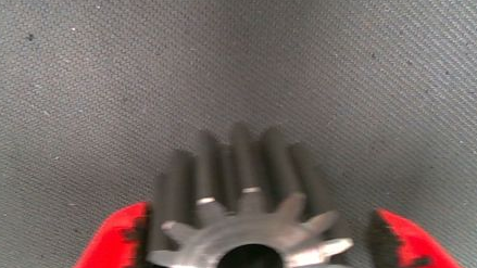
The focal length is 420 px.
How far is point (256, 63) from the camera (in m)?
0.090
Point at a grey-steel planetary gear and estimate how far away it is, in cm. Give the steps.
Pixel: (242, 267)
Opposite edges: (153, 220), (351, 241)
Apparent size = √((351 - 153)² + (241 - 220)²) = 199 px
True size ≈ 3.8 cm
Distance from the camera = focal length × true size / apparent size = 420 × 3.8 / 199 = 8.0 cm
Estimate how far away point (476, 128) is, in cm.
10.2
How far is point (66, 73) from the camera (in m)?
0.088
